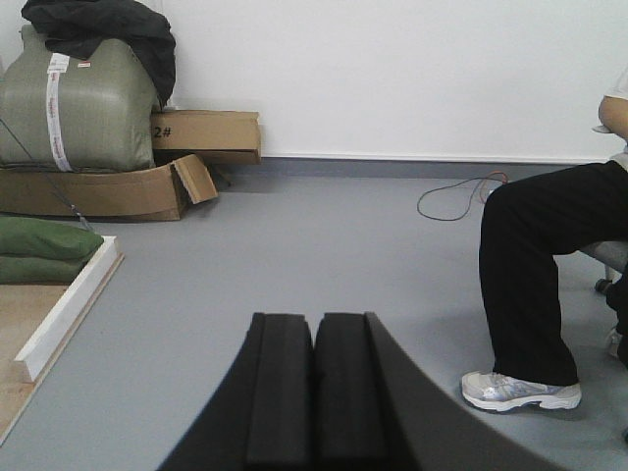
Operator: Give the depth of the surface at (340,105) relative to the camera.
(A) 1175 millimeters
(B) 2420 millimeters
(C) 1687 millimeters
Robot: (B) 2420 millimeters
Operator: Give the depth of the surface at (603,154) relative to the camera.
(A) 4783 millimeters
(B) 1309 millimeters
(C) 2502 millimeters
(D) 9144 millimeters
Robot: (C) 2502 millimeters
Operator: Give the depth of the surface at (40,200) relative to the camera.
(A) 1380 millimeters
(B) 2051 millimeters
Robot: (B) 2051 millimeters
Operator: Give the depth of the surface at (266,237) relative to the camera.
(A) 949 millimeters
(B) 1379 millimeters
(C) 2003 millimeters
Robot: (C) 2003 millimeters
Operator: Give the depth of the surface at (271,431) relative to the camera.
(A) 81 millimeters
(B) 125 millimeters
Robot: (A) 81 millimeters
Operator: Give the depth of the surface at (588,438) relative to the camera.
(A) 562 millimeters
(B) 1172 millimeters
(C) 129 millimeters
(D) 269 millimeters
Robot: (B) 1172 millimeters
